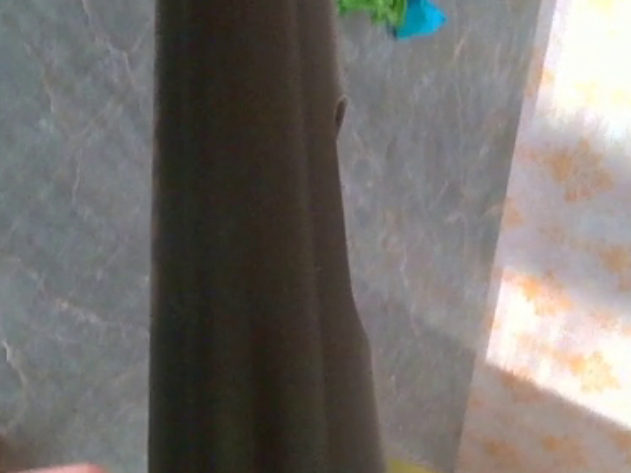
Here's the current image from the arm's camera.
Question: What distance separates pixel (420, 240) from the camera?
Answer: The depth is 46.4 cm.

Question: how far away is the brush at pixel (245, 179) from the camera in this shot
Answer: The brush at pixel (245, 179) sits about 6.7 cm away.

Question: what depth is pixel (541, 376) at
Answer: It's about 70.9 cm away.

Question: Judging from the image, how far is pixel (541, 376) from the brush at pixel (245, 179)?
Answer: 70.2 cm

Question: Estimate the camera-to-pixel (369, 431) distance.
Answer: Depth: 6.6 cm.

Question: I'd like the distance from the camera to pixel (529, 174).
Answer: 58.0 cm from the camera.

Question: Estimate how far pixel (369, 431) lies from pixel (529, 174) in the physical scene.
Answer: 54.8 cm

